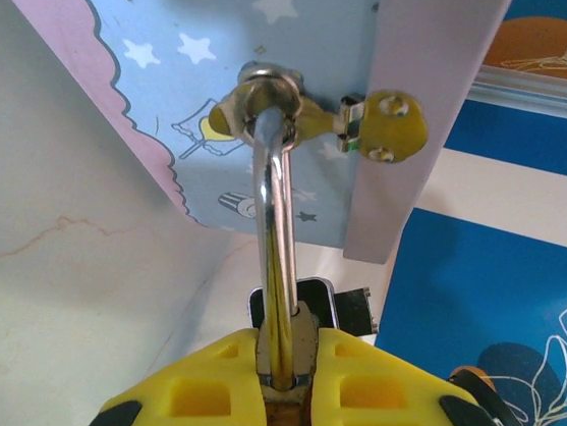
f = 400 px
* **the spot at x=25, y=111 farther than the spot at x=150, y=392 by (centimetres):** 2
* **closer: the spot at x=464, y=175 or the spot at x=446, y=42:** spot at x=446, y=42
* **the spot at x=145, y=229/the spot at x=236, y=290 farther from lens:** spot at x=236, y=290
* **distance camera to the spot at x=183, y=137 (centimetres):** 10
